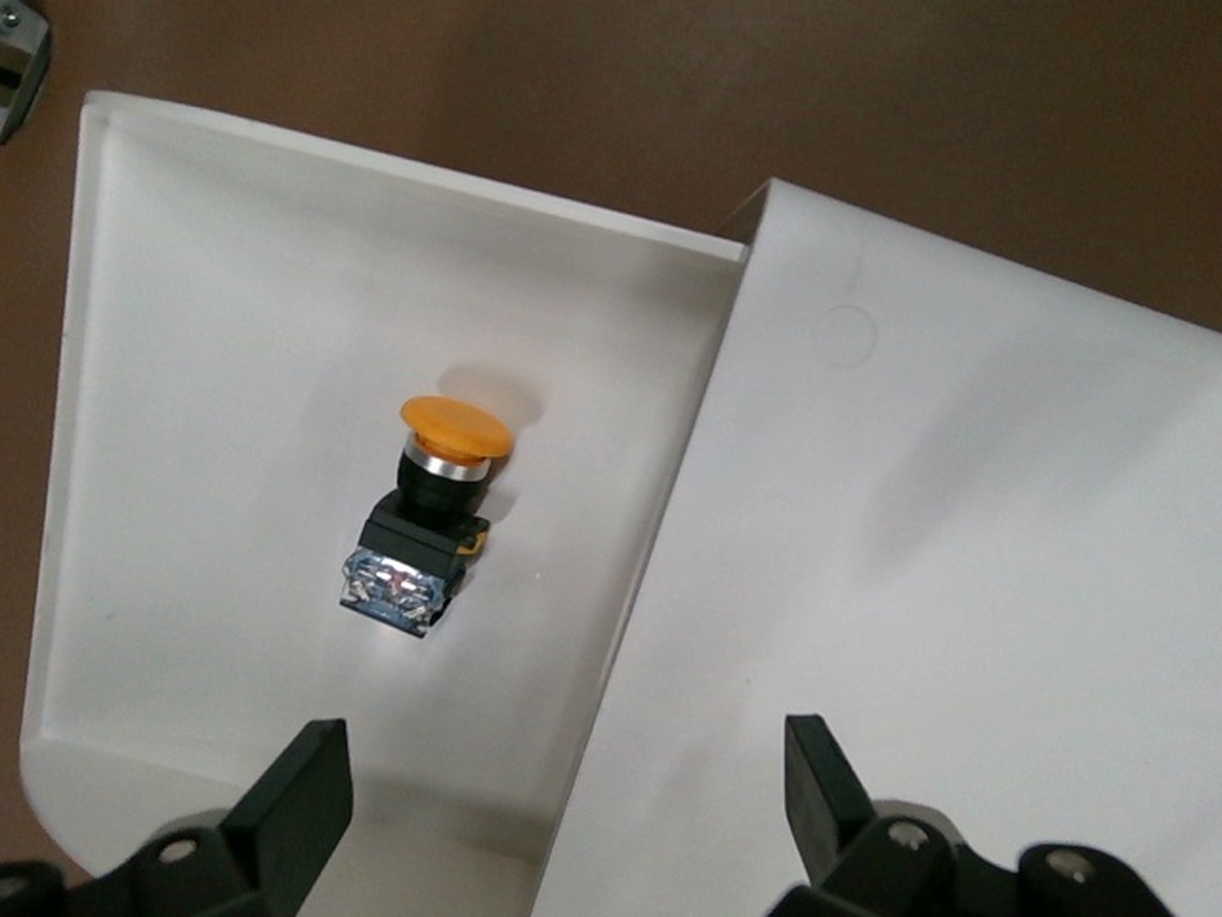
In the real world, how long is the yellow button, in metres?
0.038m.

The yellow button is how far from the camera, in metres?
0.245m.

